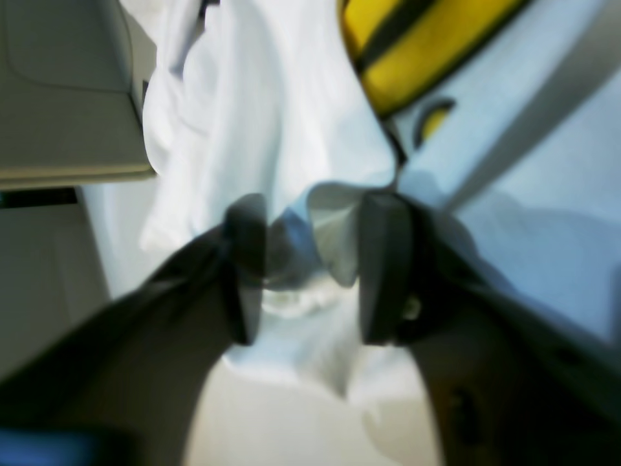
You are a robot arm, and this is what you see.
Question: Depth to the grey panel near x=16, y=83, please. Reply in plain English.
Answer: About 33.7cm.

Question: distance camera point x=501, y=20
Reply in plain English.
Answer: Roughly 7.5cm from the viewpoint.

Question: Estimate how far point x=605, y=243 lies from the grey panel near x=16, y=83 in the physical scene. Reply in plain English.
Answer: Around 45.1cm.

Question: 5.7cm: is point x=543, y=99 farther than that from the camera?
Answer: yes

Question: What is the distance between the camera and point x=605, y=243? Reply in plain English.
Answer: Depth: 6.9cm.

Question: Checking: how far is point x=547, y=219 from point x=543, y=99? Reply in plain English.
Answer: Approximately 2.6cm.

